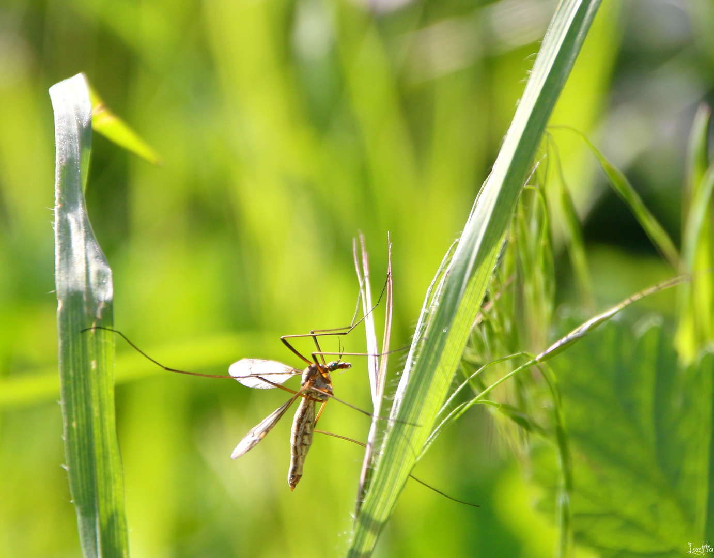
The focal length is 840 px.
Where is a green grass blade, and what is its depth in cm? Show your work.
Position in the image: (634, 204)
Edge pixels: (567, 126), (680, 268)
Size in the image = sqrt((680 - 567)^2 + (268 - 126)^2) = 181 px
Physical size ≈ 2.5 cm
Distance = focal length * physical size / size in the image = 840 * 2.5 / 181 = 11.6 cm
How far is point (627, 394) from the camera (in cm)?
11.2
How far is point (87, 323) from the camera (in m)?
0.093
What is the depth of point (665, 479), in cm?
10.8
